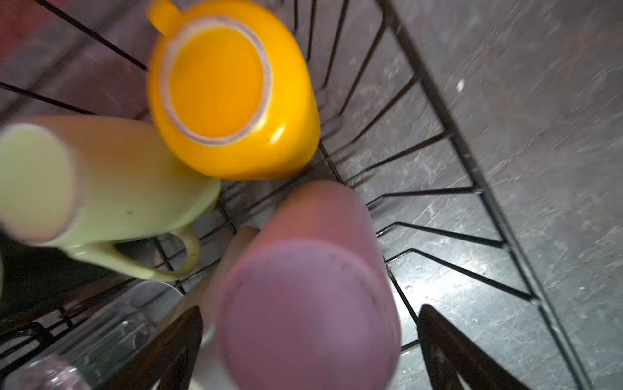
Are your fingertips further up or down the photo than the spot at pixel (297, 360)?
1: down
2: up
2
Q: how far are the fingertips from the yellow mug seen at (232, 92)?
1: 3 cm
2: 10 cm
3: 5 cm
2
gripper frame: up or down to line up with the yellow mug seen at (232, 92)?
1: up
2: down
1
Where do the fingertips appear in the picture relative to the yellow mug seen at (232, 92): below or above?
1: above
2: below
2
